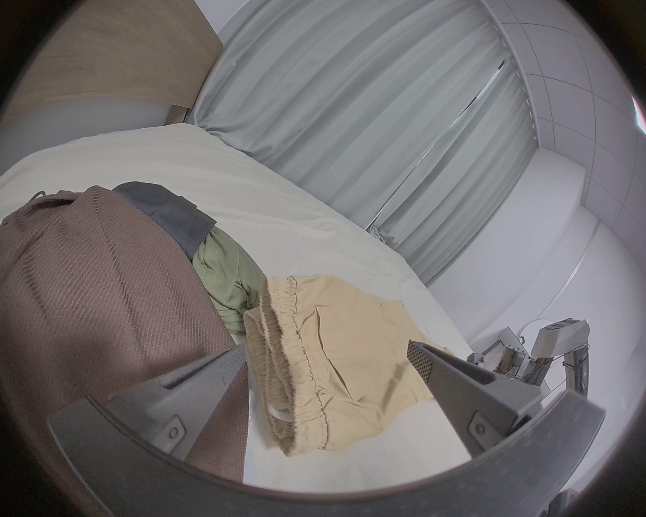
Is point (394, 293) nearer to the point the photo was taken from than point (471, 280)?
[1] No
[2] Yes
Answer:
2
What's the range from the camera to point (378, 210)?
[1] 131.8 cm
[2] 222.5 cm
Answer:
1
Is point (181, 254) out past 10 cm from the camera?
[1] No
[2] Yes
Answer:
2
